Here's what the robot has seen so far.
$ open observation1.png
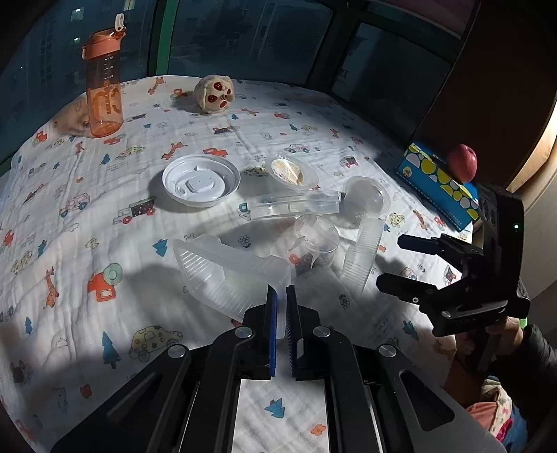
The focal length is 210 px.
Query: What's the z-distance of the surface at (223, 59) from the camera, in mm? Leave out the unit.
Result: 433
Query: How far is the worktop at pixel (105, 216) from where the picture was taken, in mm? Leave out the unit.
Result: 186
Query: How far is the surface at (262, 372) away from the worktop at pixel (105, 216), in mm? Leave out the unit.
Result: 238
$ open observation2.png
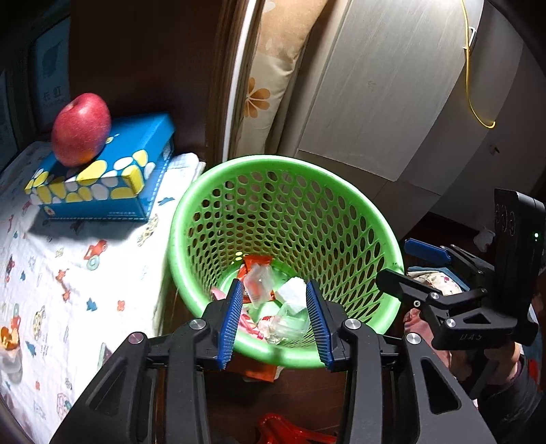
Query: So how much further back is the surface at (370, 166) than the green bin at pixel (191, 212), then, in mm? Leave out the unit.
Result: 373
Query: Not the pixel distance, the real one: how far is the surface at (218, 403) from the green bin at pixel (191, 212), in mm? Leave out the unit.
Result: 698
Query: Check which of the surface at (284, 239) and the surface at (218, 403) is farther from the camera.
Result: surface at (218, 403)
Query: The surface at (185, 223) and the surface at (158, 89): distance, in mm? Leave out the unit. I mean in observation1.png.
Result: 405
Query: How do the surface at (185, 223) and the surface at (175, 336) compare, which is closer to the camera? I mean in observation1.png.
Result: surface at (175, 336)
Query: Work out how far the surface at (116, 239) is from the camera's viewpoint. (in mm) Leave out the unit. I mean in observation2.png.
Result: 212
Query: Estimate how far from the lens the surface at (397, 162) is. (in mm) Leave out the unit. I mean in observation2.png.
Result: 553
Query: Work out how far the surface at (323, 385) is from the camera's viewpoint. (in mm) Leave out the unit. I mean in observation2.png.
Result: 638
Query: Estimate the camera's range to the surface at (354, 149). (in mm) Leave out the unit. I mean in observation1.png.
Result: 438
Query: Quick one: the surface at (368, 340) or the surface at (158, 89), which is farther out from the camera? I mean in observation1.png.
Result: surface at (158, 89)
